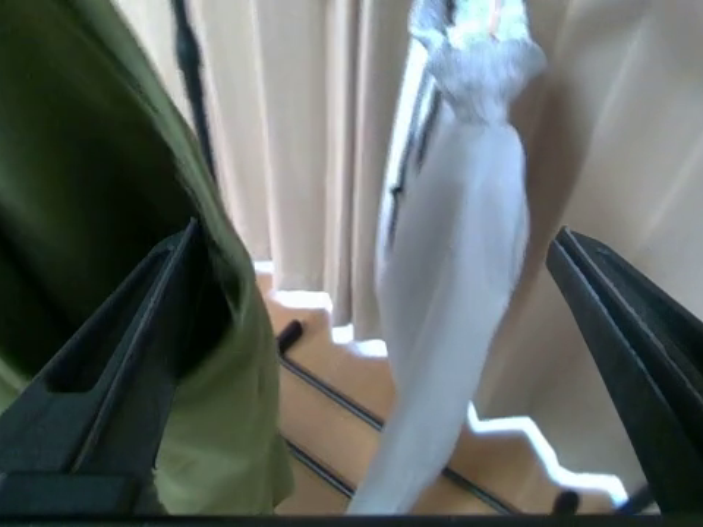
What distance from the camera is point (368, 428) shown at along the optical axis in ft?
3.396

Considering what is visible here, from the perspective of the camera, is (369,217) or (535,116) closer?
(535,116)

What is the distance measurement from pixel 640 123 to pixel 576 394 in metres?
0.557

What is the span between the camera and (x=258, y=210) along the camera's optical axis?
1.098 metres

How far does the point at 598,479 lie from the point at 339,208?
0.765 m

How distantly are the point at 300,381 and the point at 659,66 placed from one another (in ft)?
2.930

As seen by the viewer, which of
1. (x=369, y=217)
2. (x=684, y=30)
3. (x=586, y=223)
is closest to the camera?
(x=684, y=30)

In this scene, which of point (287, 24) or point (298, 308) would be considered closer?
point (287, 24)

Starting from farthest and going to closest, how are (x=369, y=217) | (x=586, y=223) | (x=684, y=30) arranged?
(x=369, y=217), (x=586, y=223), (x=684, y=30)

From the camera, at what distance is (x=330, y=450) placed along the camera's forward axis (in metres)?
1.005

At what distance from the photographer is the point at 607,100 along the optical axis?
1.791 feet

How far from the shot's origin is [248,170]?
1.007m

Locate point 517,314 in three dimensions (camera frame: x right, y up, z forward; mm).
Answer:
(291, -89, 835)

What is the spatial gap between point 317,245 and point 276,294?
0.239m

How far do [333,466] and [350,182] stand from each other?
22.94 inches

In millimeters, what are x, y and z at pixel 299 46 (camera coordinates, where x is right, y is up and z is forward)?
(-80, 332, 722)

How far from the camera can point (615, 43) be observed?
0.503m

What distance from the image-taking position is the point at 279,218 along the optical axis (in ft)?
3.214

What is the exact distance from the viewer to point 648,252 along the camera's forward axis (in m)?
0.650

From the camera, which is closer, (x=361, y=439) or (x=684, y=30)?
(x=684, y=30)

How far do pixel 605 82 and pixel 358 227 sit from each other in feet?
1.699

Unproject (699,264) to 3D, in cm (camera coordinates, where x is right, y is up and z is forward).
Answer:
(45.4, -0.1, 61.9)

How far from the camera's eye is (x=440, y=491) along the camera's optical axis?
95.9 cm
